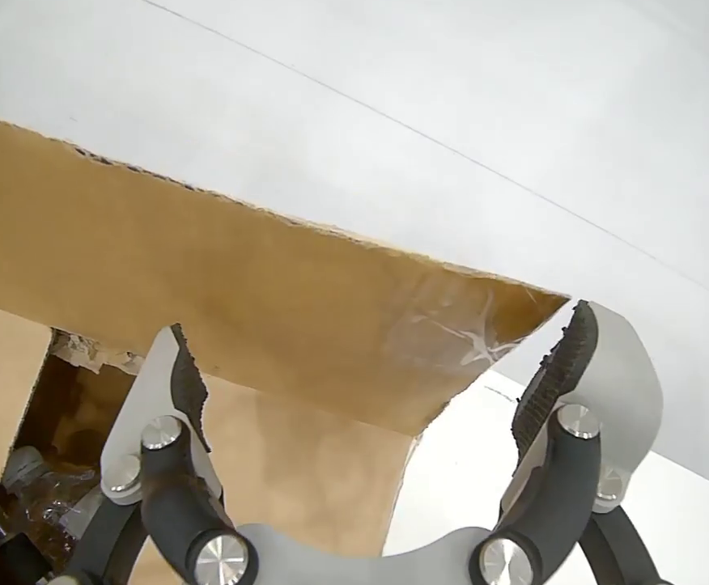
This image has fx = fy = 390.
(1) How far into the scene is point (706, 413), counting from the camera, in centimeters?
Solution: It's about 105.5 centimeters away.
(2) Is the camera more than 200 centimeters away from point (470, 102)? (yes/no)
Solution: No
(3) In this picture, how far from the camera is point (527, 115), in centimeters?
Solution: Maybe 115.1 centimeters.
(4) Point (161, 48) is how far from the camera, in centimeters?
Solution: Roughly 105.1 centimeters.
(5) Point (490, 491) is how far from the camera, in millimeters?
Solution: The camera is 348 millimeters from point (490, 491).
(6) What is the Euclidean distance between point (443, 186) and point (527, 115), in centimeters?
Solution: Roughly 38.8 centimeters in a straight line.
